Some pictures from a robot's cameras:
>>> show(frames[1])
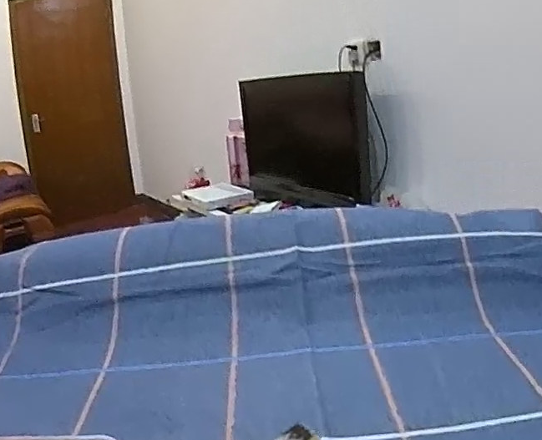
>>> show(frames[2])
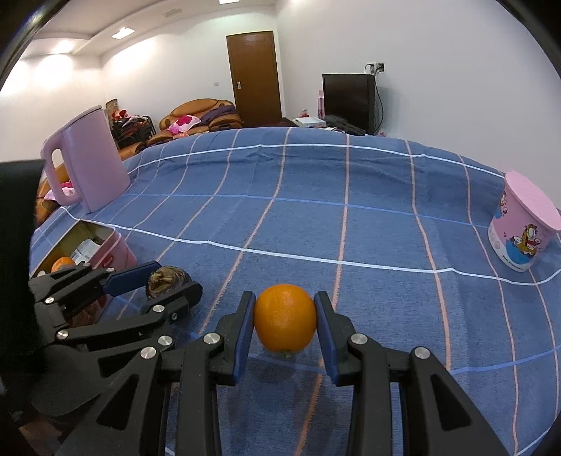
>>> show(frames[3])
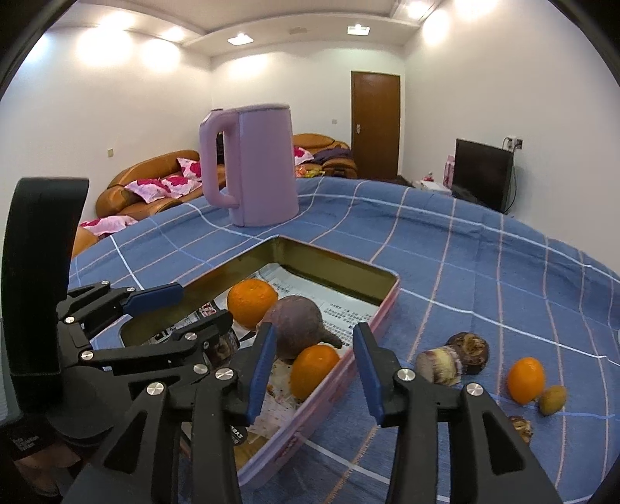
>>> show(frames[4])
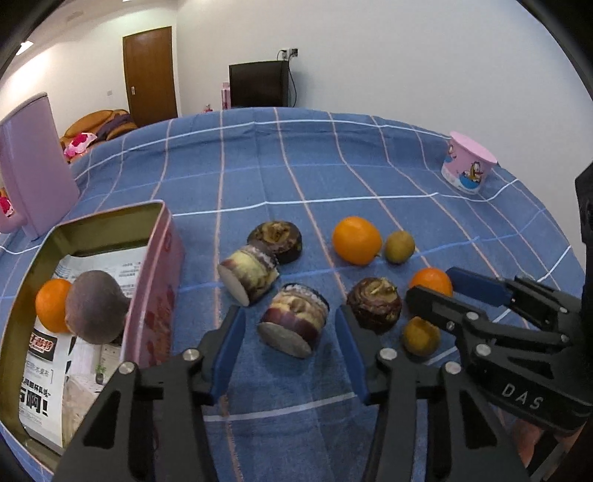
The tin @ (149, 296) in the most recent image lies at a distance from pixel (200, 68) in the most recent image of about 339 centimeters.
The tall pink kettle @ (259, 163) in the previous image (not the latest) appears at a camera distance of 36 centimeters.
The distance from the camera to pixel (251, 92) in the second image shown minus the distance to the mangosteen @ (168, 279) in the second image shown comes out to 321 centimeters.
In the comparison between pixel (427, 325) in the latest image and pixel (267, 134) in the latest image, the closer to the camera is pixel (427, 325) in the latest image.
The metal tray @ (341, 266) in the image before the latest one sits 23 centimeters from the camera.
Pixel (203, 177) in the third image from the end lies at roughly 32 centimeters from the camera.
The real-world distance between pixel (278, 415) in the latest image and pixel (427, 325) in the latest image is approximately 10 centimeters.
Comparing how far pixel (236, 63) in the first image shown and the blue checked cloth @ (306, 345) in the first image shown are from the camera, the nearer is the blue checked cloth @ (306, 345) in the first image shown.
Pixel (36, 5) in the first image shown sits 369 centimeters from the camera.
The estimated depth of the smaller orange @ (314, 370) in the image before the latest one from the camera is 14 centimeters.
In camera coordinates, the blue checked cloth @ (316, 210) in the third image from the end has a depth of 24 centimeters.
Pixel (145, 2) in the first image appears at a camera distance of 353 centimeters.
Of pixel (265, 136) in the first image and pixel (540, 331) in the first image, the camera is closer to pixel (540, 331) in the first image.
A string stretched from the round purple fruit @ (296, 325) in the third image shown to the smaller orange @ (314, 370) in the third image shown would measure 3 centimeters.
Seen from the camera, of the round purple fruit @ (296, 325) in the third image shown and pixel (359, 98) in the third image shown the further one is pixel (359, 98) in the third image shown.
